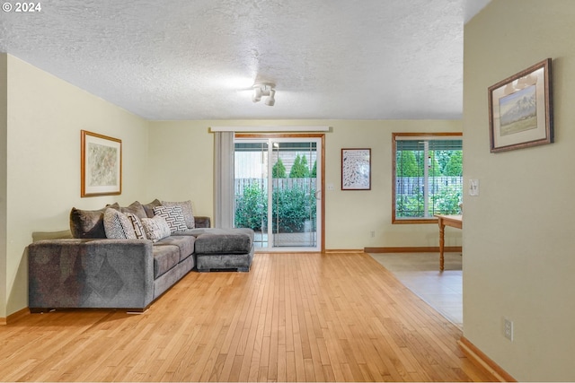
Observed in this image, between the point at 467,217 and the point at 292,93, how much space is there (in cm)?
263

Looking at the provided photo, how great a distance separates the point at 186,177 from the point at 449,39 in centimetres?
455

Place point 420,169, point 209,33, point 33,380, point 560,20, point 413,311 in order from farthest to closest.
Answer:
1. point 420,169
2. point 413,311
3. point 209,33
4. point 33,380
5. point 560,20

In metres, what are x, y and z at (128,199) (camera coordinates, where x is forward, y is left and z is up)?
(5.10, 2.56, -0.13)

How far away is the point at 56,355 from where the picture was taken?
2.24 metres

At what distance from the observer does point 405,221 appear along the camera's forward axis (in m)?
5.77

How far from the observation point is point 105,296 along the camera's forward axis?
3.00m

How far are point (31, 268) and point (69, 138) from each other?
4.88ft

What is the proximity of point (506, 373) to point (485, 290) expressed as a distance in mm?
475

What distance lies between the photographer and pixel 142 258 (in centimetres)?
302

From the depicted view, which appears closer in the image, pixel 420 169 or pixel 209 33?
pixel 209 33

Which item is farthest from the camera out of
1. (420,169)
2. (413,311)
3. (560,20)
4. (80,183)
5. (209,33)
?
(420,169)

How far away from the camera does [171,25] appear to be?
2334 mm

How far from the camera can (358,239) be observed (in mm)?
5773

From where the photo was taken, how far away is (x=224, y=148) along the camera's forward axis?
5637 mm

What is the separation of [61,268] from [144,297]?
0.81 m

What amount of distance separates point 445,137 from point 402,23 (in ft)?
13.3

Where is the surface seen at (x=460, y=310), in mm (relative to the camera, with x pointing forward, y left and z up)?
(3045, -1655, -1143)

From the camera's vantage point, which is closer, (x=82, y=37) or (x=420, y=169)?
(x=82, y=37)

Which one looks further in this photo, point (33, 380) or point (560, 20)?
point (33, 380)

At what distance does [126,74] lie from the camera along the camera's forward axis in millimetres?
3348

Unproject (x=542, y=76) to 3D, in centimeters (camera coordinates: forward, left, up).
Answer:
(159, -127, 57)

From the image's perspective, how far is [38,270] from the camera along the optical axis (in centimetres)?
297
